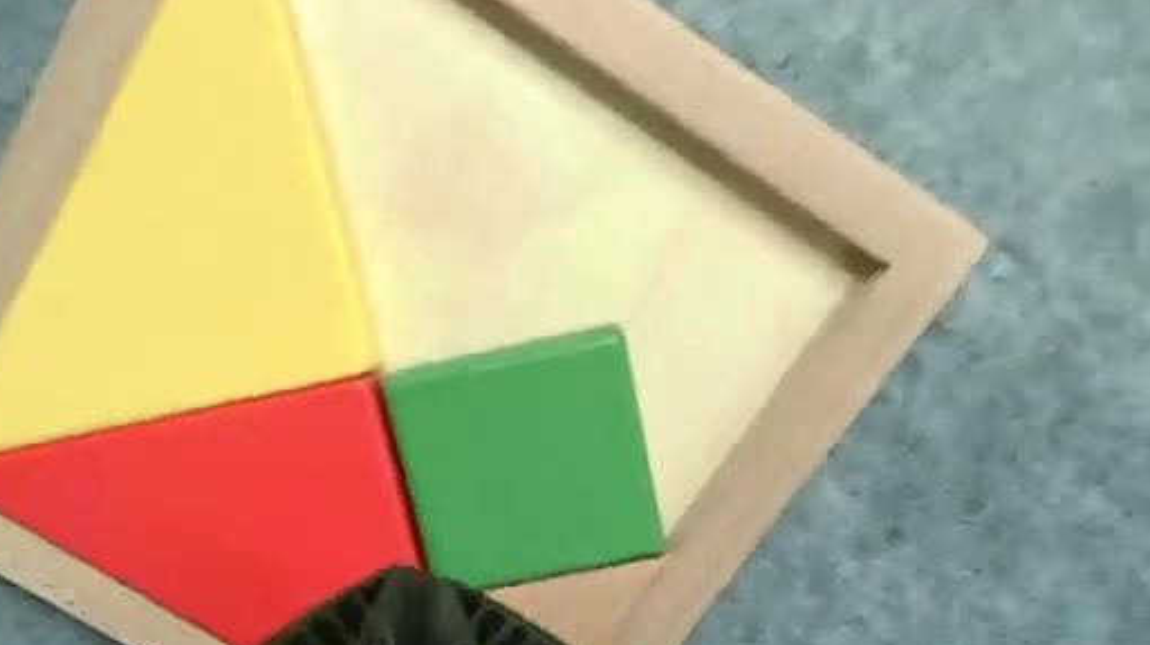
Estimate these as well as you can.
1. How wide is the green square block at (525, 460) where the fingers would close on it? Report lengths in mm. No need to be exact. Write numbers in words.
thirty-five millimetres
